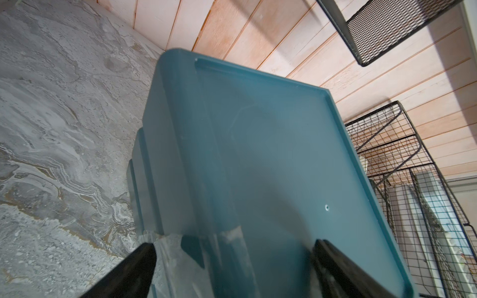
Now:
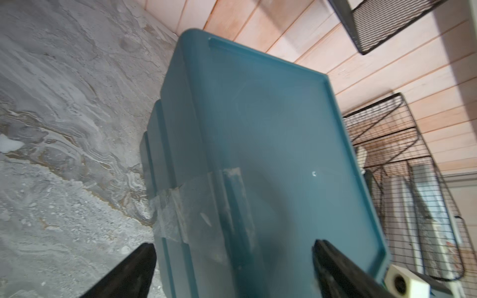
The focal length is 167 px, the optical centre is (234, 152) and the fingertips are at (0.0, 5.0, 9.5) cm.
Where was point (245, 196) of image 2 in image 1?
[250, 266]
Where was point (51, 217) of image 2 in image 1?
[18, 267]
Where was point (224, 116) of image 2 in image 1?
[220, 153]
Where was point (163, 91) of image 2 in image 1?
[145, 119]
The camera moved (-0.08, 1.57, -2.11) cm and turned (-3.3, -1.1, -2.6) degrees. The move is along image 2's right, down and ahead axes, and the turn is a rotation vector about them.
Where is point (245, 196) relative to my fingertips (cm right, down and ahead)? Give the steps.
In image 1: (250, 266)
Lens distortion: small
Without the rotation = (250, 266) rotated by (3.3, 1.1, 2.6) degrees = (248, 253)
Disparity in y = 253 − 196 = 57 px
Pixels from centre = 253 − 152 = 101 px
Depth = (focal length × move down − pixels from centre × move ahead) ÷ disparity = (167 × 1.57 − 101 × (-2.11)) ÷ 57 = (262.19 − (-213.11)) ÷ 57 = 475.3 ÷ 57 = 8.3 cm
Right of the camera = (x − centre x) × depth ÷ focal length = (245 − 234) × 8.3 ÷ 167 = 0.5 cm
Down from the camera = (y − centre y) × depth ÷ focal length = (196 − 152) × 8.3 ÷ 167 = 2.2 cm
Offset = (right, down, depth) − fingertips = (0.5, 2.2, 8.3) − (0.0, 5.0, 9.5) = (0.5, -2.8, -1.2) cm
Would closing now pinch that exact spot? no
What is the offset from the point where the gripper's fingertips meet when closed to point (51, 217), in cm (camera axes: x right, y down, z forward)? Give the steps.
In image 1: (18, 267)
Lens distortion: small, but non-square pixels can throw off triangulation
Depth by eye ≈ 19.7 cm
Right of the camera ≈ -21.6 cm
Down from the camera ≈ 7.2 cm
Offset = (right, down, depth) − fingertips = (-21.6, 7.2, 19.7) − (0.0, 5.0, 9.5) = (-21.6, 2.2, 10.2) cm
Would closing now pinch that exact spot? no
